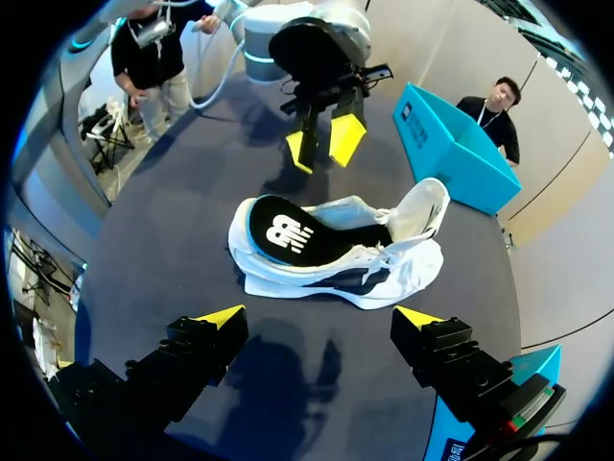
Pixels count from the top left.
Prompt: how much further back is point (326,155) compared to point (403,235)
(Unit: cm) Tell me briefly.
Response: 19.8 cm, approximately.

Prompt: Point (380,224) or point (199,219): which one is nearer the camera? Answer in a sentence.
Response: Point (380,224) is closer.

Prompt: Report the depth value at point (167,142). (Unit: cm) Tell me briefly.
Response: Approximately 34.1 cm.

Prompt: Which one's nearer, point (308,320) or point (242,258)? Tell me briefly.
Response: Point (242,258), by the look of it.

Prompt: I want to know how far point (403,235) is from point (199,219). (Unit: cm) Tell me briefly.
Response: Looks like 28.6 cm.

Prompt: What is the direct line distance between point (242,258) and point (380,224) in cm? Tell me briefly.
Response: Straight line: 14.8 cm.

